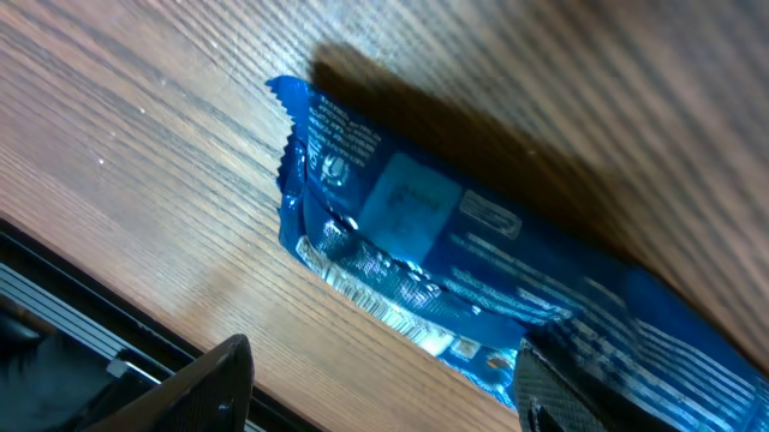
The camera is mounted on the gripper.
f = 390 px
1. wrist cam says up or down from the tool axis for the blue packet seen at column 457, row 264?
Up, toward the blue packet seen at column 457, row 264.
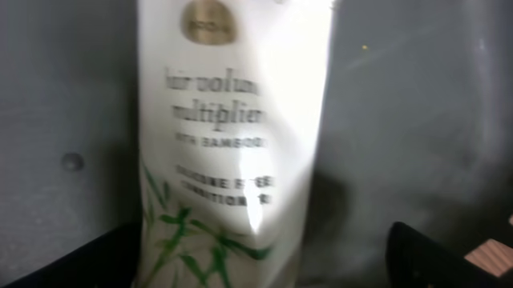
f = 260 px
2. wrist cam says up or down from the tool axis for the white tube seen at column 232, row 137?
Up, toward the white tube seen at column 232, row 137.
